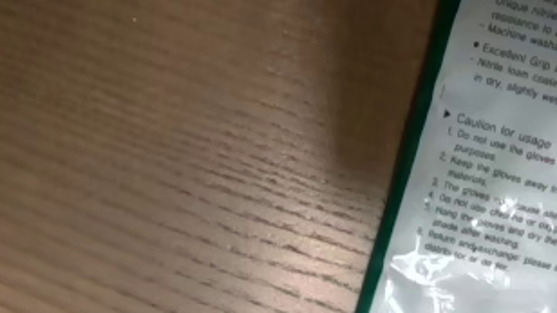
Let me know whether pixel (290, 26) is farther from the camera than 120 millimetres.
Yep
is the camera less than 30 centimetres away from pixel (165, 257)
Yep
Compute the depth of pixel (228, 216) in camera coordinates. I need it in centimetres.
17.8 centimetres
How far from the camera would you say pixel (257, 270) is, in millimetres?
178 millimetres
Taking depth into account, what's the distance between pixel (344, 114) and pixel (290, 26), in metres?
0.028 metres
